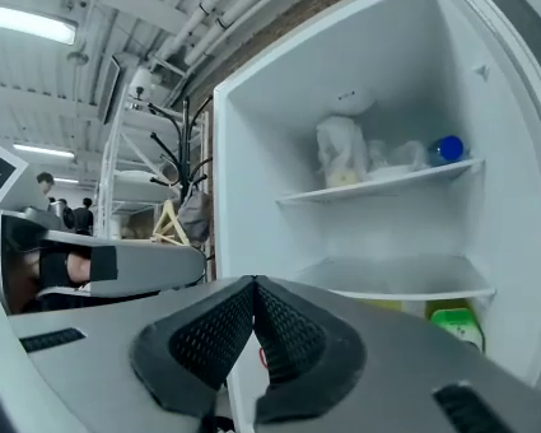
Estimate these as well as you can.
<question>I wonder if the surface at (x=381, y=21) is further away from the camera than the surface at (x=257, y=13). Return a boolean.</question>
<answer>false</answer>
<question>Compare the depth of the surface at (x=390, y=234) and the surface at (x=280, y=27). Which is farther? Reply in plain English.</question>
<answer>Of the surface at (x=390, y=234) and the surface at (x=280, y=27), the more remote from the camera is the surface at (x=280, y=27).</answer>
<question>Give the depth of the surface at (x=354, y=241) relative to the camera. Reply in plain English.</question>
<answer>Looking through the camera, the surface at (x=354, y=241) is about 0.608 m away.</answer>
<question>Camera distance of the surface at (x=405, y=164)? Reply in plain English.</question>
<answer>The camera sees the surface at (x=405, y=164) at a depth of 0.331 m.</answer>
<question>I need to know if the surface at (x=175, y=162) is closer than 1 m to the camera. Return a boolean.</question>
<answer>true</answer>
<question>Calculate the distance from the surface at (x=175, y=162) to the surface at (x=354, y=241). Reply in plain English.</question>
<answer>The surface at (x=175, y=162) and the surface at (x=354, y=241) sit about 0.711 m from each other.</answer>
